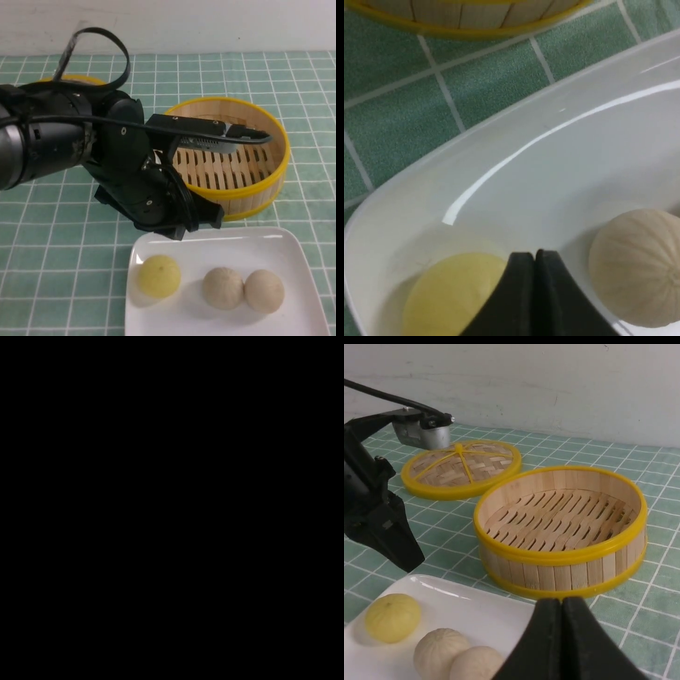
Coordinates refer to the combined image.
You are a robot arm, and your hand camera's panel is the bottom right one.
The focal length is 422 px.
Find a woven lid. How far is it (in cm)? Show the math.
Location: (487, 466)
Edge pixels: (404, 485), (520, 454)
Span in the image = √((520 − 404)² + (485 − 454)²) = 120 px
True span ≈ 21.4 cm
Depth = focal length × true span ÷ span in the image = 422 × 21.4 ÷ 120 = 75.3 cm
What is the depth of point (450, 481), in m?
0.738
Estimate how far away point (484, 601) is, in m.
0.476
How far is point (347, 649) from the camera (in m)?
0.445
